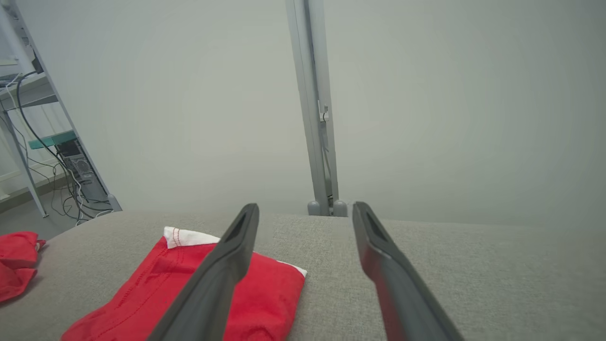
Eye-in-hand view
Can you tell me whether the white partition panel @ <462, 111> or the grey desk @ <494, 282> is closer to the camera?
grey desk

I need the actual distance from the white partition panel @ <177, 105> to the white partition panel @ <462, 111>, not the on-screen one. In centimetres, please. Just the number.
74.7

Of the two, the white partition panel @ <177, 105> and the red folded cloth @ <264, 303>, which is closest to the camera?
red folded cloth

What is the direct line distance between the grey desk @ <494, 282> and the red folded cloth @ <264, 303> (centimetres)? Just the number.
22.4

